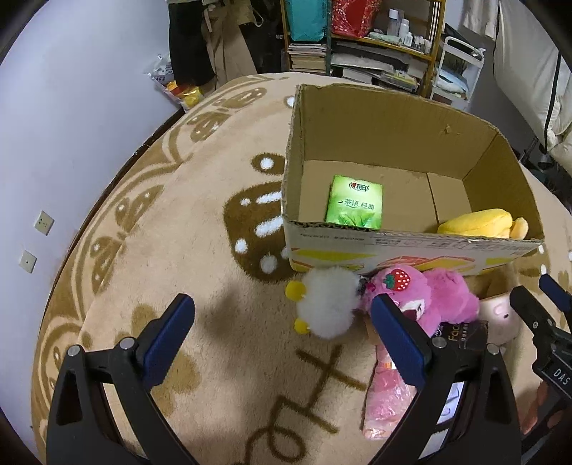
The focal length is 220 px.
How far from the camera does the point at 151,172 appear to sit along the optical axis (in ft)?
1.016

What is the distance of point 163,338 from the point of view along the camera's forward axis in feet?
0.235

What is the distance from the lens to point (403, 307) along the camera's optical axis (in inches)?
5.38

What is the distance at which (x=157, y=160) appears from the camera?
1.055 feet

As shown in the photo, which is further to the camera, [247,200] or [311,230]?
[247,200]

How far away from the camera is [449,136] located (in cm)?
17.9

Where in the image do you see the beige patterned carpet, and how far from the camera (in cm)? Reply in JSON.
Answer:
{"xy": [161, 250], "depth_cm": 23.1}

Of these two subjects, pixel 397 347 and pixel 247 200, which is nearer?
pixel 397 347

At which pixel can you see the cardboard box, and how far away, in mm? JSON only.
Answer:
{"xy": [393, 143], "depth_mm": 212}

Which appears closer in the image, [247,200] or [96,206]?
[247,200]

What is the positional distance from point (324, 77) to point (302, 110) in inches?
13.21

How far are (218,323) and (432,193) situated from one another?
289mm

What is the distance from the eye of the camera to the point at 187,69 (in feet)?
2.355

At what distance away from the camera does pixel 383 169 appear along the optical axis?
0.249m

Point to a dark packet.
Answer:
[461, 336]

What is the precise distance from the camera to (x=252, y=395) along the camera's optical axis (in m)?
0.161

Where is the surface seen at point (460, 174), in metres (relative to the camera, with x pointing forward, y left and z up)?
(0.223, -0.247, 0.082)

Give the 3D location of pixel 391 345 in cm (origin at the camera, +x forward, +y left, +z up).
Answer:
(8.0, -4.8, -5.0)

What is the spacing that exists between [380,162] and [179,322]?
264 millimetres

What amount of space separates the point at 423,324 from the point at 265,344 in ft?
0.447
